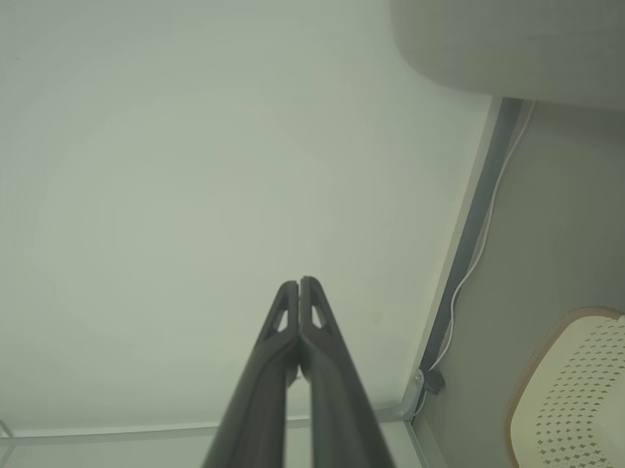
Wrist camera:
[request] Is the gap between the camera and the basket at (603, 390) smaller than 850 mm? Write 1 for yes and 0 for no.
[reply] 1
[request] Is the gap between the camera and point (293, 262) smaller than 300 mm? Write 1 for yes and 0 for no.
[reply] 0
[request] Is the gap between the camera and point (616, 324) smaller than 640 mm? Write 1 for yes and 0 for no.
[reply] 1
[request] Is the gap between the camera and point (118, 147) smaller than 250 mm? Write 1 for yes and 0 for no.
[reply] 0
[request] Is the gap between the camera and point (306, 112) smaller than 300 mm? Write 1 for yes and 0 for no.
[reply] 0
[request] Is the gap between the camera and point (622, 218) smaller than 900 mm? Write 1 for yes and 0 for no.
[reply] 1
